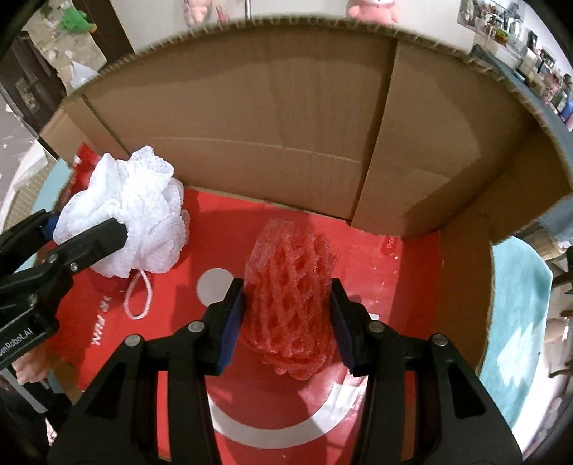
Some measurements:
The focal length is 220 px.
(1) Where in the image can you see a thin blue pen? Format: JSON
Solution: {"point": null}
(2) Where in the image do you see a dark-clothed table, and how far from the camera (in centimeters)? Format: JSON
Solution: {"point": null, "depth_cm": null}
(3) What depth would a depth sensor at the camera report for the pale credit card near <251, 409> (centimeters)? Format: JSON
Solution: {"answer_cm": null}
(4) i need the depth for the surface at <218, 277>
Give it in centimeters. Format: JSON
Solution: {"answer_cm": 16.3}
(5) Distance of the cardboard box near <250, 118> from the lens (centimeters)? Format: JSON
Solution: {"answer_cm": 10.0}
(6) Could you check if the surface at <407, 156> is closer to the camera than 6 centimeters? Format: JSON
Solution: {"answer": false}
